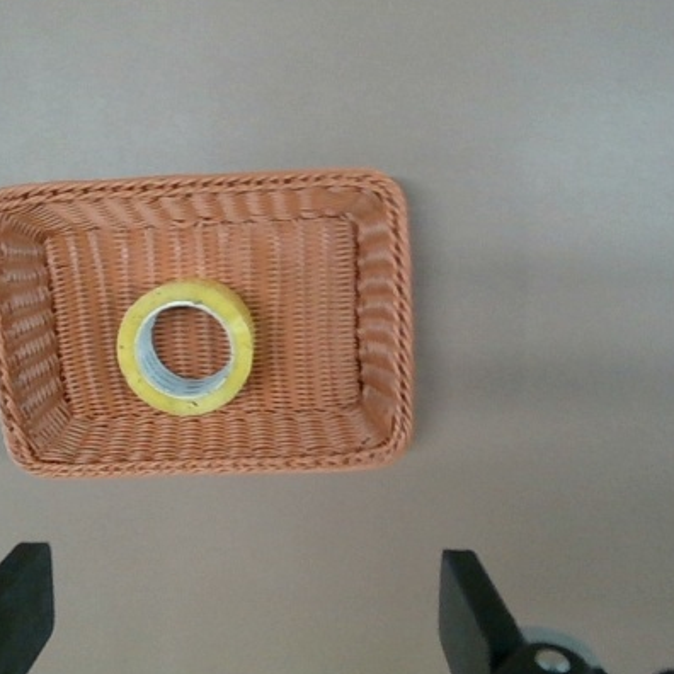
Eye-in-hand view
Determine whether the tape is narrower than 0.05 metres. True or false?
false
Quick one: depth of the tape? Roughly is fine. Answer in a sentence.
I'd estimate 0.55 metres.
